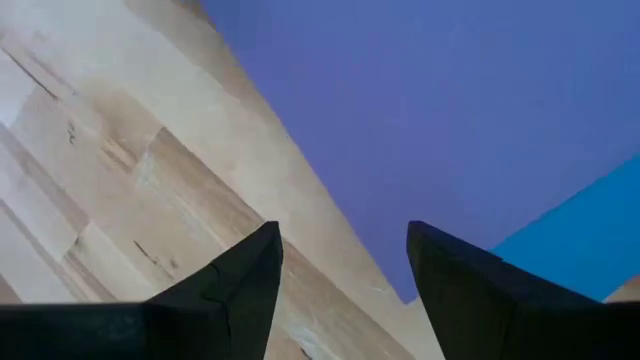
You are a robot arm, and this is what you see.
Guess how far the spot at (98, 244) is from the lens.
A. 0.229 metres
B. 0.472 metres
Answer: A.
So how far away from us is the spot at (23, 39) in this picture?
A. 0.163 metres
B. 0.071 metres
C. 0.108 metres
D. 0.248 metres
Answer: D.
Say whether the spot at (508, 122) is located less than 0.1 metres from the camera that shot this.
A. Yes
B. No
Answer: B.
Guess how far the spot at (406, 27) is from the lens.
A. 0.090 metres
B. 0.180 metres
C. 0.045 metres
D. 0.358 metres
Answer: B.
